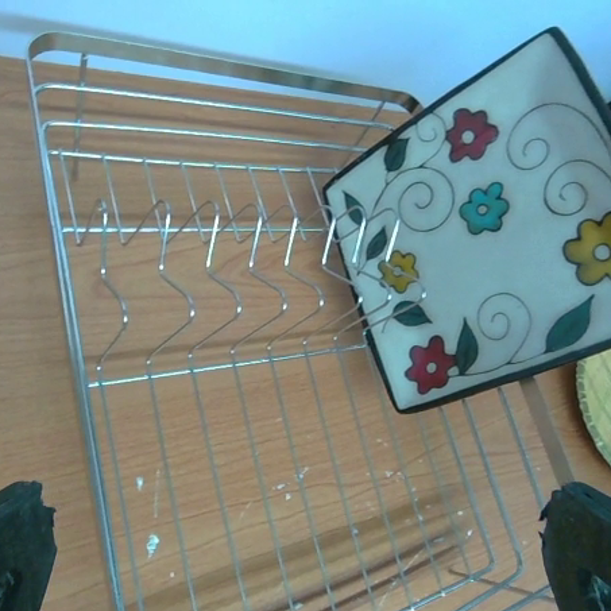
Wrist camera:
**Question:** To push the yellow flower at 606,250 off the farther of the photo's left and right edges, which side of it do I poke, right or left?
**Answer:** right

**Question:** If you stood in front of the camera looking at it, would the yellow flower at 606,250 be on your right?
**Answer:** no

